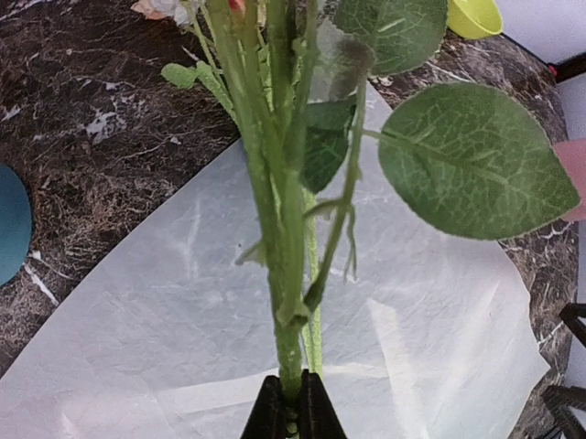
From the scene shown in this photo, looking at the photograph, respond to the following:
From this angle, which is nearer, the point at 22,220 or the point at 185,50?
the point at 22,220

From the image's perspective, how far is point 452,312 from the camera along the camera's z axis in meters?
0.277

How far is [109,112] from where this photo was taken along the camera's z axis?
0.210 m

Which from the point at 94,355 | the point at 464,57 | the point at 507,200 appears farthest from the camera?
the point at 464,57

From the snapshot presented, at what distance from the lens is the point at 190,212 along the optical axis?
22.3 cm

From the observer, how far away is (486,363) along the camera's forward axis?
288mm

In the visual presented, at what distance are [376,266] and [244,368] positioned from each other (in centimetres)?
13.8

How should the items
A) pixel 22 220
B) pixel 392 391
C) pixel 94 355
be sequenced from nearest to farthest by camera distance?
pixel 22 220 < pixel 94 355 < pixel 392 391

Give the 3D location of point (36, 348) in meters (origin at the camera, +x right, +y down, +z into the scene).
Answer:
(-0.195, 0.100, 0.177)

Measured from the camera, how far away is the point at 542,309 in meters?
0.341

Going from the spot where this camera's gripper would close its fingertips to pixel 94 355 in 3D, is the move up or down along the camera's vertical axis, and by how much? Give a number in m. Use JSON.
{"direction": "down", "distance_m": 0.048}

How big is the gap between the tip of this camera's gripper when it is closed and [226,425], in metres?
0.175

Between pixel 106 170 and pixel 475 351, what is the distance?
39.6cm

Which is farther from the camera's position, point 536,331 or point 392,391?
point 536,331

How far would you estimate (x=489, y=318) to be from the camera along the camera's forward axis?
284 mm

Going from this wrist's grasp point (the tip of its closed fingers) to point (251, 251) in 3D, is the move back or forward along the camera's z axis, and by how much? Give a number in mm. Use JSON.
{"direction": "forward", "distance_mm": 141}

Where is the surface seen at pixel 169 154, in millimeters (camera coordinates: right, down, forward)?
(-86, -50, 222)

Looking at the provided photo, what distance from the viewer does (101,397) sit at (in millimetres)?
189

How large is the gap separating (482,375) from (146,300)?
36.5 centimetres

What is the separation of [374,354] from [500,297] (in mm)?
170

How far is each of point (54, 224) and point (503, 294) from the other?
0.441 meters

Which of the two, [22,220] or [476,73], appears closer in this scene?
[22,220]

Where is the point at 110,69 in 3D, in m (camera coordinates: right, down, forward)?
(-0.144, -0.125, 0.211)

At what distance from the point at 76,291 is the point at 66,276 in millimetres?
14

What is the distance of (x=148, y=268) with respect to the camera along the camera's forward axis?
21.1 cm

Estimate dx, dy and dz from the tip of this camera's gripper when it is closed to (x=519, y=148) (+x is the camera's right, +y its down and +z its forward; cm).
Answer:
(5.0, -7.0, -3.6)

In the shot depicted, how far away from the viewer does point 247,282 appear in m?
0.231
